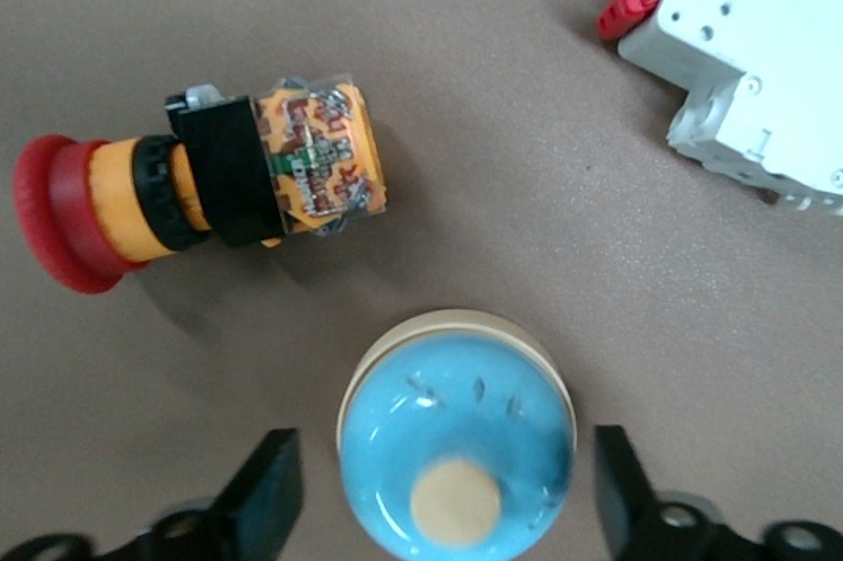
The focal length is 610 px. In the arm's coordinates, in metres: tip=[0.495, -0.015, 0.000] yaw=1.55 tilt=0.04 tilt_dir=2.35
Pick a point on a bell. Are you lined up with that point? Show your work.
Bell: at (455, 461)
Spot straight below the gripper: (446, 447)
Gap right in the image ≈ 0.004 m
Gap up in the image ≈ 0.011 m, ignoring height (the point only appears below the landing spot because of the viewpoint)
Image right, in the arm's axes = (cos(yaw), sin(yaw)) = (cos(1.55), sin(1.55)) = (0.021, 1.000)
Image up, in the arm's axes = (-sin(yaw), cos(yaw)) = (-1.000, 0.021)
Move = gap right × image right + gap up × image up = 0.004 × (0.021, 1.000) + 0.011 × (-1.000, 0.021) = (-0.011, 0.004) m
Target = tip + move = (0.495, -0.015) + (-0.011, 0.004) = (0.484, -0.011) m
Distance to move = √((-0.011)² + 0.004²) = 0.012 m
Lined up (within 0.02 m)? 0.012 < 0.02, so yes
